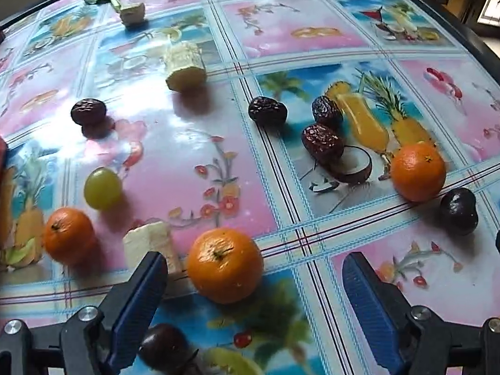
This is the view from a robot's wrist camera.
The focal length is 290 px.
How wide do my fingers need to spread to hold the orange (millimetres)? No need to be exact. Number only. Answer: 34
I'd like the distance from the camera to the orange. [millimetres] No need to be exact. Number only. Answer: 118
How far apart are the tabletop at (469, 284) and the orange at (225, 265) in real space, point to point (millimetres)? No need to be exact. Number only. Answer: 151
